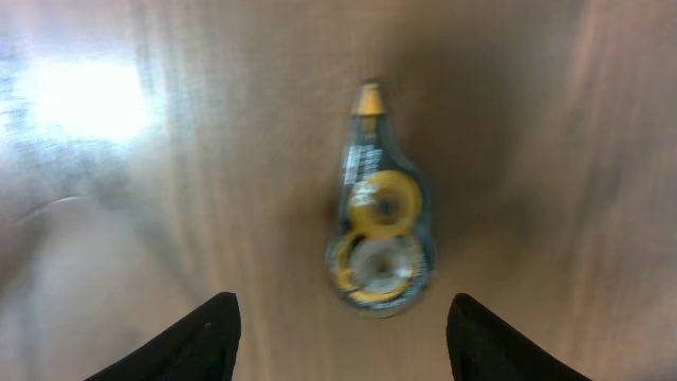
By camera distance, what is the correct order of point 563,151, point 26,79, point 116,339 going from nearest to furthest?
1. point 26,79
2. point 116,339
3. point 563,151

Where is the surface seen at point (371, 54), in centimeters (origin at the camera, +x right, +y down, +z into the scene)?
(1.2, -5.4, 13.6)

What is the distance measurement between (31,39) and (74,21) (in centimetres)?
1.5

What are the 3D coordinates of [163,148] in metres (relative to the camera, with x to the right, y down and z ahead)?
(-0.067, -0.016, 0.128)

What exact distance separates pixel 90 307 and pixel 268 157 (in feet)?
0.307

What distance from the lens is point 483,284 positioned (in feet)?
0.580

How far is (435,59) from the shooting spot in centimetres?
14.2

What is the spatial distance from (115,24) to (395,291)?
0.148 metres

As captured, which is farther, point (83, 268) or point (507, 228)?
point (507, 228)

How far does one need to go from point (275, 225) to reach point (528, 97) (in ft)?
0.418

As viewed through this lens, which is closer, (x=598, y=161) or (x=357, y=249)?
(x=357, y=249)

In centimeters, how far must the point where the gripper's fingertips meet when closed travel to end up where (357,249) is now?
5.2

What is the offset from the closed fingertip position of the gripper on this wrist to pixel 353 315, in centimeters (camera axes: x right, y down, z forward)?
(0.7, 2.6, 6.9)

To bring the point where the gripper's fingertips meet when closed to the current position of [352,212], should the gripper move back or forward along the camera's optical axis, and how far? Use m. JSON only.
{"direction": "forward", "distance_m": 0.046}

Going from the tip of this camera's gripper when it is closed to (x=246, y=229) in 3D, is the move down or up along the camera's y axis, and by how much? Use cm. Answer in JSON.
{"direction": "up", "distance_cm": 1.8}

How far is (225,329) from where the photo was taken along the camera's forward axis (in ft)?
0.286

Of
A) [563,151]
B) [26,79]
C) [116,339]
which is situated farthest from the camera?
[563,151]

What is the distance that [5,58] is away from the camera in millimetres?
111

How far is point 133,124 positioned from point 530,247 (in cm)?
18.9

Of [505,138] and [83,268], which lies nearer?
[83,268]

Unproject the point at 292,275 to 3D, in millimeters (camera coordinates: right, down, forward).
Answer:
(-22, 37, 152)

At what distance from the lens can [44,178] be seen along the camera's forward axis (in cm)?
12.2

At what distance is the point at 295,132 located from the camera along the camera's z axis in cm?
13.7

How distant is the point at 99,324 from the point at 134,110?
0.291 ft

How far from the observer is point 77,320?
137mm

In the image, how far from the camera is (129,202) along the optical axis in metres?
0.130

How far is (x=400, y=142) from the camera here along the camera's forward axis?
0.486ft
